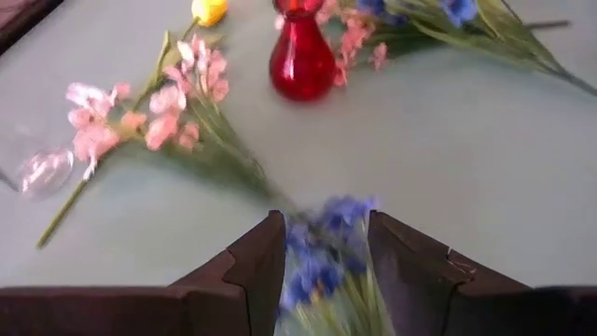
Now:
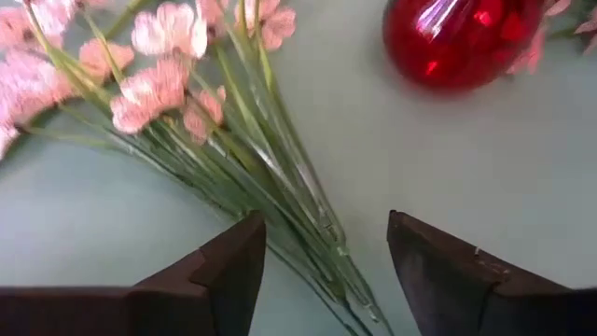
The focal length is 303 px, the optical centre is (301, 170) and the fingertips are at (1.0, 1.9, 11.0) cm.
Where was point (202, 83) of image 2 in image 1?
[188, 121]
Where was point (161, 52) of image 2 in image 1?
[164, 110]
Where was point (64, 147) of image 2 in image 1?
[121, 166]
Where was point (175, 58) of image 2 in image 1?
[171, 111]
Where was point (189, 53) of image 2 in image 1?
[178, 108]
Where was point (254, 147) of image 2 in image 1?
[218, 145]
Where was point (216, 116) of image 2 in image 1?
[196, 135]
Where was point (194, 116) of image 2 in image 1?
[184, 137]
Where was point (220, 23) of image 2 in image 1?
[191, 92]
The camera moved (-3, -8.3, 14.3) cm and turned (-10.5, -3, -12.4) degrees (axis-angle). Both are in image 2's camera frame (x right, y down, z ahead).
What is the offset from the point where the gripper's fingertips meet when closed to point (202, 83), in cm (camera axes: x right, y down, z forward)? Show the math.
Same point in image 1: (188, 121)
Lens distortion: small
With the camera's turn undone = (188, 121) rotated by (10.5, 3, 12.4) degrees = (220, 41)
Disparity in y = 41 − 83 = -42 px
Pixels from centre = 41 − 170 = -129 px
Depth = (focal length × move down − pixels from centre × move ahead) / disparity = (303 × (-8.3) − (-129) × 14.3) / (-42) = (-2514.9 − (-1844.7)) / (-42) = -670.2 / (-42) = 16.0 cm
Right of the camera = (x − centre x) × depth / focal length = (202 − 301) × 16.0 / 303 = -5.2 cm
Down from the camera = (y − centre y) × depth / focal length = (83 − 170) × 16.0 / 303 = -4.6 cm
From the fingertips = (right, down, depth) − fingertips = (-5.2, -4.6, 16.0) − (1.0, 1.9, 11.0) = (-6.2, -6.5, 5.0) cm
Is that point where the fingertips would close? no
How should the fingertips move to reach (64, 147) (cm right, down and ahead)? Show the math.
Same point in image 1: (121, 166)
Lens distortion: small
With the camera's turn undone = (121, 166) rotated by (10.5, 3, 12.4) degrees = (148, 74)
Disparity in x = 148 − 64 = 84 px
Pixels from centre = 148 − 301 = -153 px
Depth = (focal length × move right − pixels from centre × move ahead) / disparity = (303 × (-3) − (-153) × 14.3) / 84 = (-909 − (-2187.9)) / 84 = 1278.9 / 84 = 15.2 cm
Right of the camera = (x − centre x) × depth / focal length = (64 − 301) × 15.2 / 303 = -11.9 cm
Down from the camera = (y − centre y) × depth / focal length = (147 − 170) × 15.2 / 303 = -1.2 cm
From the fingertips = (right, down, depth) − fingertips = (-11.9, -1.2, 15.2) − (1.0, 1.9, 11.0) = (-12.9, -3.1, 4.2) cm
Is that point where the fingertips would close? no
